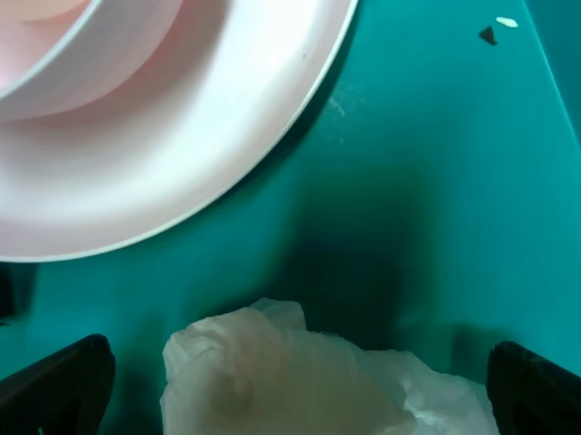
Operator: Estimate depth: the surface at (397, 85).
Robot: ~114 mm
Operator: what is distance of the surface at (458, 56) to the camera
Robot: ~111 mm
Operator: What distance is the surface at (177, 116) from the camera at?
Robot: ~117 mm
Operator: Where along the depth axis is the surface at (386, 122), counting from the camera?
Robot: ~115 mm
